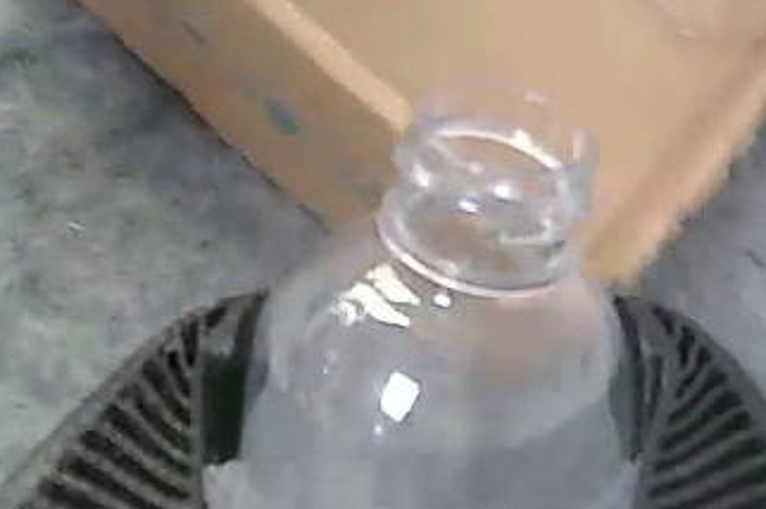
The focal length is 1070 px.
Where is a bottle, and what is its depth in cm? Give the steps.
Pixel: (429, 500)
Endpoints: (248, 396), (633, 396)
Size in the image = 633 - 248 = 385 px
Physical size: about 4.1 cm
Depth = focal length * physical size / size in the image = 1070 * 4.1 / 385 = 11.4 cm
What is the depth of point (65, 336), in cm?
20.2
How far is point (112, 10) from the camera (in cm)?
22.0
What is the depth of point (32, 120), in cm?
22.0
